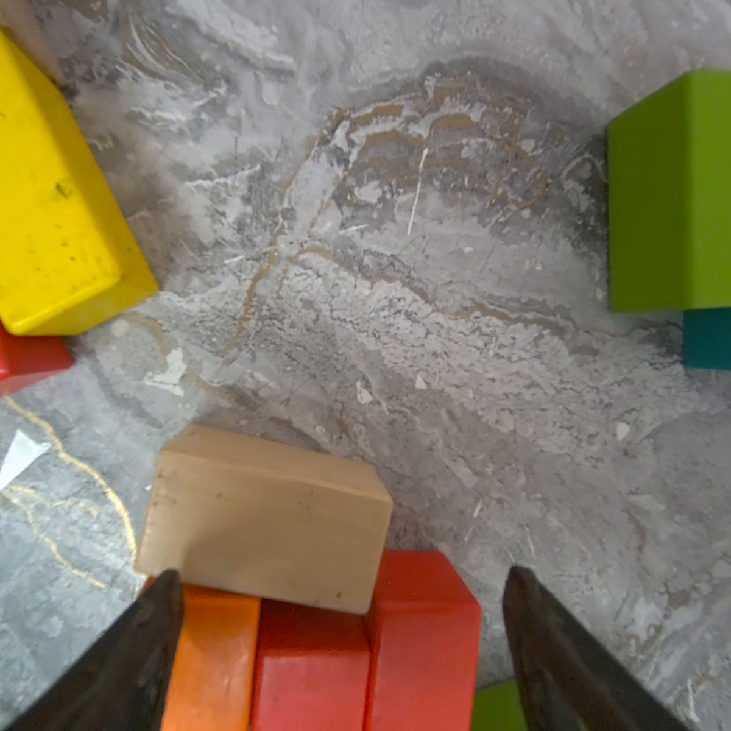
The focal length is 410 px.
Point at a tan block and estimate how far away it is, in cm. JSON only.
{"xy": [267, 516], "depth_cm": 10.6}
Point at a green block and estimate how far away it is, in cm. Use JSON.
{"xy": [693, 145], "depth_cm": 11.1}
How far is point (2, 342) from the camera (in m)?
0.094
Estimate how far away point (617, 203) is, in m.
0.133
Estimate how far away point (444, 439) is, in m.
0.137
